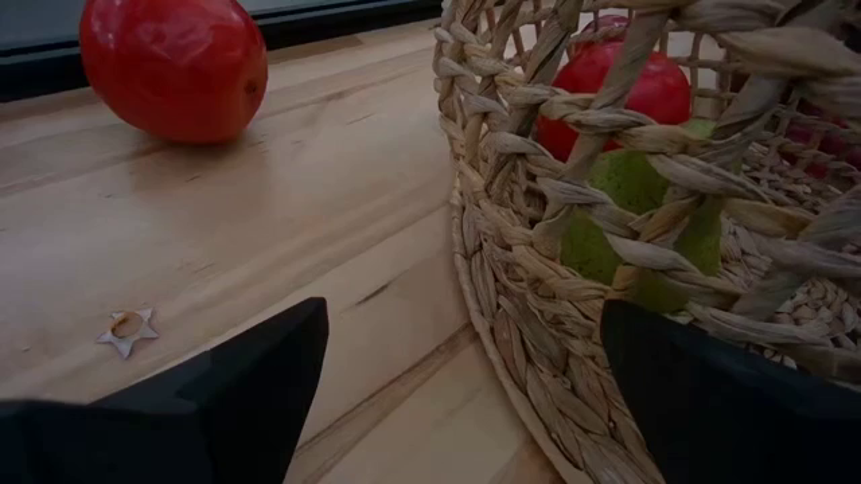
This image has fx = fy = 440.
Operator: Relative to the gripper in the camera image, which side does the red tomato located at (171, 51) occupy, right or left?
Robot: left
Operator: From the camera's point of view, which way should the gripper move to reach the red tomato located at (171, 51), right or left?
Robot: left
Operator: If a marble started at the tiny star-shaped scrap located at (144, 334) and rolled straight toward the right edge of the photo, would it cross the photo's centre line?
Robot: yes
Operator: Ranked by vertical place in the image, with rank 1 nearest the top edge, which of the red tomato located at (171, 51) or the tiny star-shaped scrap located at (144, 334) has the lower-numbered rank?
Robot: the red tomato
